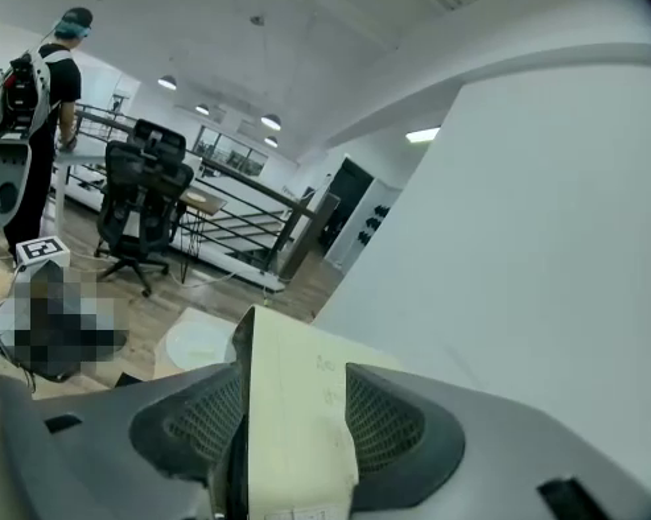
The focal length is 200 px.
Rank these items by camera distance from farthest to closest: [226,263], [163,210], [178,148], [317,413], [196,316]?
[226,263]
[163,210]
[178,148]
[196,316]
[317,413]

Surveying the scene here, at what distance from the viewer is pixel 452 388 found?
7.3cm

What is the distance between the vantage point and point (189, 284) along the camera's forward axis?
56.11 inches

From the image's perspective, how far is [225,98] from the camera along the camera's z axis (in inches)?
158.33

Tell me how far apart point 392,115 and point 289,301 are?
6.758ft

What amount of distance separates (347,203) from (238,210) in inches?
109.31

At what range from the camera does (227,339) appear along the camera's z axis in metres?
0.424

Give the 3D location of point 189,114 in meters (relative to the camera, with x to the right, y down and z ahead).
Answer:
(-3.610, -4.160, 4.075)

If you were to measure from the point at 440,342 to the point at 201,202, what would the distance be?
1.609 meters

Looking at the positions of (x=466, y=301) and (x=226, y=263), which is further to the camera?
(x=226, y=263)

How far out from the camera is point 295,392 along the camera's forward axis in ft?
0.444

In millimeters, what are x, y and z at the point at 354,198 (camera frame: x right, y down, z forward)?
(650, -1339, 4319)

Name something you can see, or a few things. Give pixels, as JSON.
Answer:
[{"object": "person", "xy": [57, 94]}]

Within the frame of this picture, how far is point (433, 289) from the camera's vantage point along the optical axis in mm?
587

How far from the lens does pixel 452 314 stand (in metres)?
0.505

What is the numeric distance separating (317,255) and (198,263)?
2.837m

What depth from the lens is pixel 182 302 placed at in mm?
1230

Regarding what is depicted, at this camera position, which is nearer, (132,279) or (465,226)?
(465,226)
